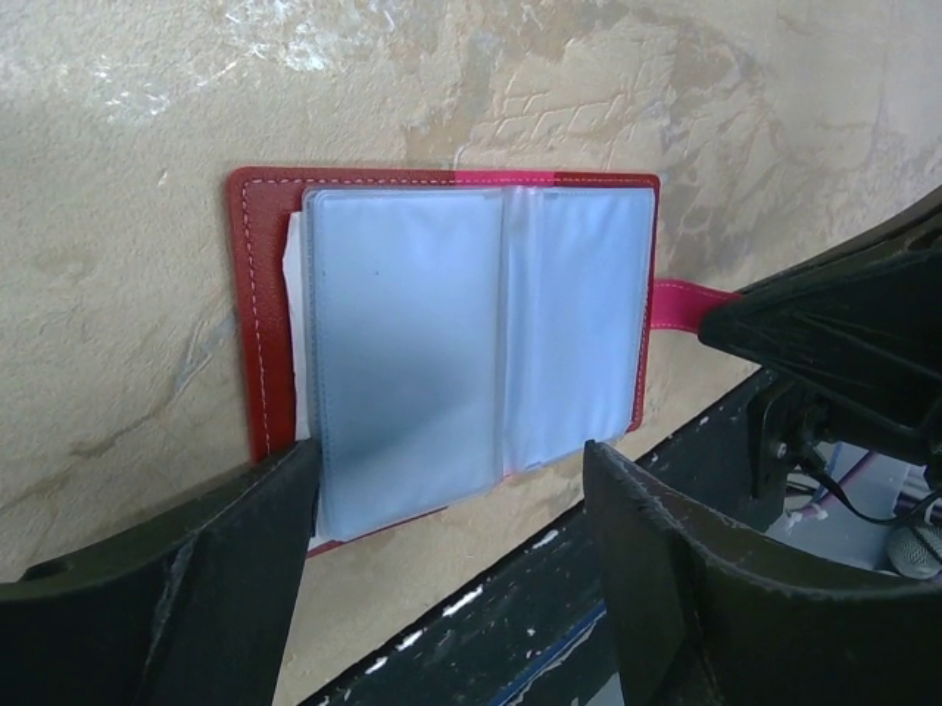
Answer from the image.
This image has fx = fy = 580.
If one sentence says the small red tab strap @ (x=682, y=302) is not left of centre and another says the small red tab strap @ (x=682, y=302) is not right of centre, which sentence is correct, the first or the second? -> The first
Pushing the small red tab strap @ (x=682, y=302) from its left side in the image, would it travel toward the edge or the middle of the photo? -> The edge
